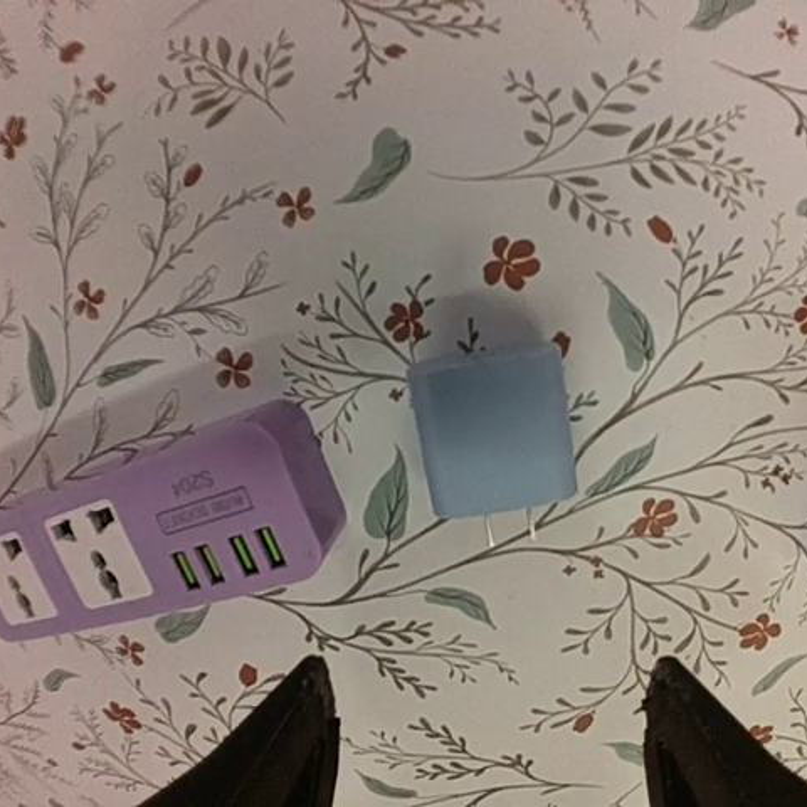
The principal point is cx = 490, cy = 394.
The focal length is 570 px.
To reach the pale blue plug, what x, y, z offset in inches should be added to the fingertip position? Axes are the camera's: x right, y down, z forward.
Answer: (0.0, -1.9, 2.2)
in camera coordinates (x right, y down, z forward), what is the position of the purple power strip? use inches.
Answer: (-2.8, 1.3, 5.8)
